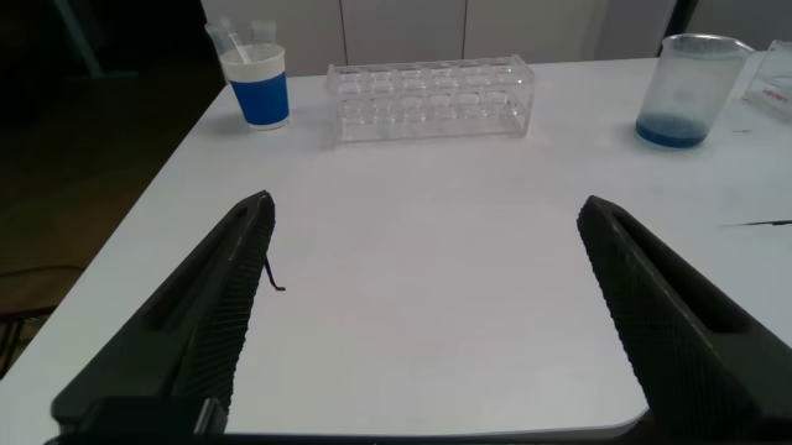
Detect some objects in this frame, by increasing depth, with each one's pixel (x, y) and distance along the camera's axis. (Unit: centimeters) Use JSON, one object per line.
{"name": "clear plastic beaker", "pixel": [694, 74], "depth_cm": 39.7}
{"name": "clear plastic container", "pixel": [490, 95], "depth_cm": 46.4}
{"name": "blue and white paper cup", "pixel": [259, 85], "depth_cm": 48.3}

